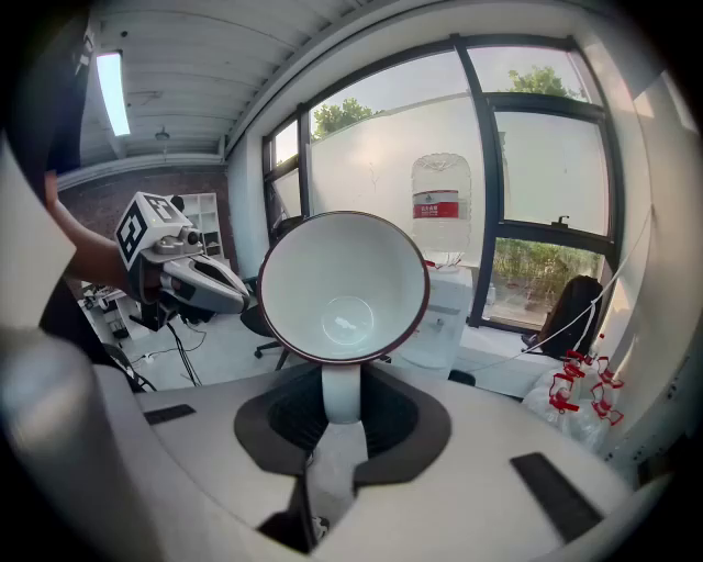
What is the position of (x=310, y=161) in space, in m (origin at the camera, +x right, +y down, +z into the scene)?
(-0.464, -1.339, 1.637)

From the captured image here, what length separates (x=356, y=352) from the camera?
0.08 meters

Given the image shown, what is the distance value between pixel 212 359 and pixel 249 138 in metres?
2.93

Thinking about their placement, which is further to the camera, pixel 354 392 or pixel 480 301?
pixel 480 301

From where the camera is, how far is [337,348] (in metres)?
0.09

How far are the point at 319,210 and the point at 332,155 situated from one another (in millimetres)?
604

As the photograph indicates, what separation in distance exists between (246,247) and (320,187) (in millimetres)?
1652

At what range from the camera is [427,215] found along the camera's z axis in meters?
0.59

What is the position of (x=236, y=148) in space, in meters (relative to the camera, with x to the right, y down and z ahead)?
(-1.913, -2.187, 2.020)

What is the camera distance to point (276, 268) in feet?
0.30

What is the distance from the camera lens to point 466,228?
56.0cm

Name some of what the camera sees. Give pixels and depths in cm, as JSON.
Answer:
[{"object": "dispenser", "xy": [445, 325], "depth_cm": 63.5}]

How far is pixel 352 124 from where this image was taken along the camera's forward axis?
124.2 centimetres

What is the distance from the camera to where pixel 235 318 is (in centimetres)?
197.9

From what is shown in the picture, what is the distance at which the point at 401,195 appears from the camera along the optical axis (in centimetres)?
121.2

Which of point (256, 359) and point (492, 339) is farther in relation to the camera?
point (256, 359)

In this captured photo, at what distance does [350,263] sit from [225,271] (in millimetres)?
190

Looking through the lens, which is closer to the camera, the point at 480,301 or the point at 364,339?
the point at 364,339
